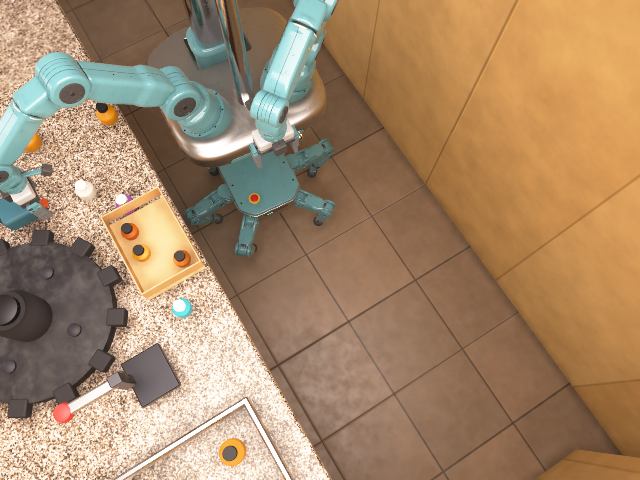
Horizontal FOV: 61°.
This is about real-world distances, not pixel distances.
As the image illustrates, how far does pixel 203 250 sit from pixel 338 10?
49.26 inches

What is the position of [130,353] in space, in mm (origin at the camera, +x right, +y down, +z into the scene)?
(-518, 310, 1490)

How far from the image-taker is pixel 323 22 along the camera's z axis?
1312 mm

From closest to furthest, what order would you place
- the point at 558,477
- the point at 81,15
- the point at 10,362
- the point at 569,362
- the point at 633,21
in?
the point at 633,21, the point at 10,362, the point at 558,477, the point at 569,362, the point at 81,15

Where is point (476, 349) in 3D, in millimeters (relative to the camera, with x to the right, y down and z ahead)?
(682, 477, 2378)

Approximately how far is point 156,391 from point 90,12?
7.575 feet

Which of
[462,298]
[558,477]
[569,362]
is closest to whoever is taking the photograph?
[558,477]

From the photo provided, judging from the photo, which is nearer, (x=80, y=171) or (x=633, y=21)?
(x=633, y=21)

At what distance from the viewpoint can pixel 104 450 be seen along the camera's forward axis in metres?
1.42

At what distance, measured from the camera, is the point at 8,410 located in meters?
1.39

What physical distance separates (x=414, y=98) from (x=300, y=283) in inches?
36.93

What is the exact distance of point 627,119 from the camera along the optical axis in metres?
1.33

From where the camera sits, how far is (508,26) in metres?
1.53

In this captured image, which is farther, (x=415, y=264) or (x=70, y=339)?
(x=415, y=264)

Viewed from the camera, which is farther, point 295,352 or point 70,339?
point 295,352

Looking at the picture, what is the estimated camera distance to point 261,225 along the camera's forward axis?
253.8 centimetres

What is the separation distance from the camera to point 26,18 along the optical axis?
181.8 cm

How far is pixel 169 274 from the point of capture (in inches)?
60.95

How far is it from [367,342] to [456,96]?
1.09m

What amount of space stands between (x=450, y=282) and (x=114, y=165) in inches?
59.78

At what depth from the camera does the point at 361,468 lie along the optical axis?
2.23 metres

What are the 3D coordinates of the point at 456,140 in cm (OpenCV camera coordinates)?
(53.3, -38.8, 212.9)

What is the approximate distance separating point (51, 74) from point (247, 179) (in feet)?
3.85
